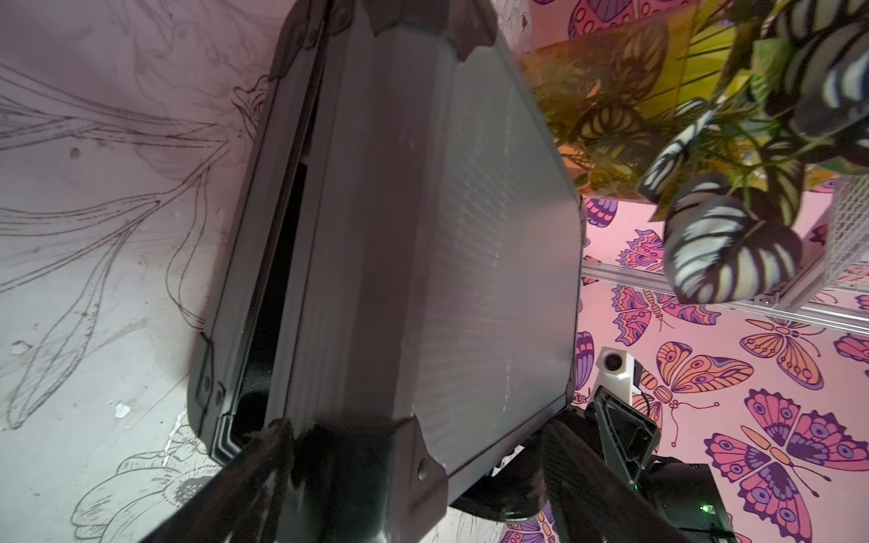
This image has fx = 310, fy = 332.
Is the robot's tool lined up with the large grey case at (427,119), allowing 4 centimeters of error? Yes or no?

no

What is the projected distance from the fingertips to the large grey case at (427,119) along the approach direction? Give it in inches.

1.8 inches in the pointing direction.

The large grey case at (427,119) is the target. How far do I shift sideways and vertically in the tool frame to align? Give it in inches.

It's 0.1 inches right and 3.3 inches up in the gripper's frame.

